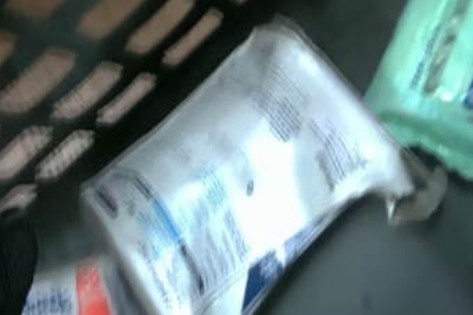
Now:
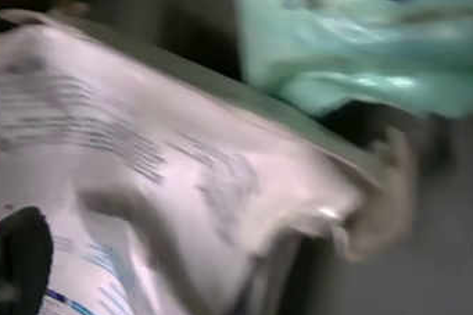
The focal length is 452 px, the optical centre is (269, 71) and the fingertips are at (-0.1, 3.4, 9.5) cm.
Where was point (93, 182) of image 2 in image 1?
[237, 127]
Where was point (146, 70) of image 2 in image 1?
[330, 83]
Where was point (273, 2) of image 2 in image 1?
[406, 82]
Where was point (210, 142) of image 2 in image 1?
[342, 131]
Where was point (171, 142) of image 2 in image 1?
[316, 122]
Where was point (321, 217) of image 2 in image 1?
[391, 191]
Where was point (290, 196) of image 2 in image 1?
[381, 174]
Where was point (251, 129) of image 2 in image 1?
[373, 132]
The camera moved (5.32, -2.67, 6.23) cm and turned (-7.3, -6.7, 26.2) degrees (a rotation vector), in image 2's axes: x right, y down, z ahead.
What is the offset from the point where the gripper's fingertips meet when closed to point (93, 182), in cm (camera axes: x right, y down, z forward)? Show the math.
Same point in image 1: (237, 127)
Lens distortion: small
Corrected for the turn = (237, 127) rotated by (7.3, 6.7, -26.2) degrees = (303, 67)
Disparity in x = 303 − 93 = 210 px
Pixels from centre = 303 − 269 = 34 px
Depth = (focal length × move right − pixels from centre × move ahead) / disparity = (452 × 5.32 − 34 × 6.23) / 210 = (2404.64 − 211.82) / 210 = 2192.82 / 210 = 10.4 cm
Right of the camera = (x − centre x) × depth / focal length = (93 − 269) × 10.4 / 452 = -4.0 cm
Down from the camera = (y − centre y) × depth / focal length = (182 − 71) × 10.4 / 452 = 2.6 cm
Offset = (right, down, depth) − fingertips = (-4.0, 2.6, 10.4) − (-0.1, 3.4, 9.5) = (-3.9, -0.8, 0.9) cm
Between the fingers? maybe
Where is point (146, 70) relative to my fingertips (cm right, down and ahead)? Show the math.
Same point in image 1: (330, 83)
Lens distortion: small
Corrected for the turn = (330, 83) rotated by (7.3, 6.7, -26.2) degrees = (370, -15)
Disparity in x = 370 − 146 = 224 px
Pixels from centre = 370 − 269 = 101 px
Depth = (focal length × move right − pixels from centre × move ahead) / disparity = (452 × 5.32 − 101 × 6.23) / 224 = (2404.64 − 629.23) / 224 = 1775.41 / 224 = 7.9 cm
Right of the camera = (x − centre x) × depth / focal length = (146 − 269) × 7.9 / 452 = -2.1 cm
Down from the camera = (y − centre y) × depth / focal length = (70 − 71) × 7.9 / 452 = 0.0 cm
Offset = (right, down, depth) − fingertips = (-2.1, 0.0, 7.9) − (-0.1, 3.4, 9.5) = (-2.0, -3.4, -1.6) cm
Between the fingers? no
